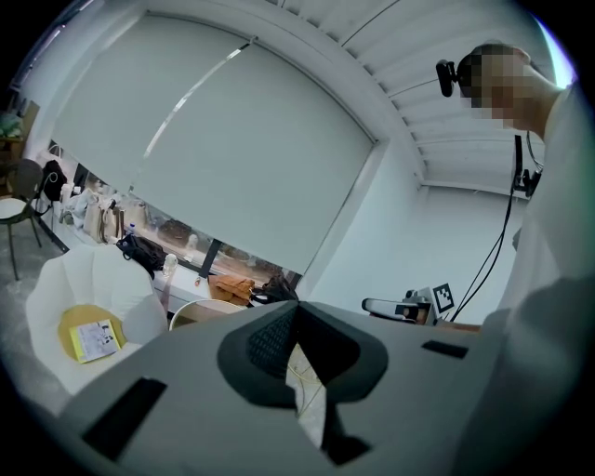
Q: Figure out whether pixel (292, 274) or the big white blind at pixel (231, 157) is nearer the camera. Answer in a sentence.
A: It's the big white blind at pixel (231, 157).
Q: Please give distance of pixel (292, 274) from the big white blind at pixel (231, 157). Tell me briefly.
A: roughly 1.27 m
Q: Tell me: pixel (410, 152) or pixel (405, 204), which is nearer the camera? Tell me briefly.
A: Going with pixel (410, 152).
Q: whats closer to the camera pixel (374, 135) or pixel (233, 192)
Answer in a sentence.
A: The nearer one is pixel (233, 192).
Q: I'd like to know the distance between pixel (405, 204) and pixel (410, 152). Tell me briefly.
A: Straight line: 0.70 m.
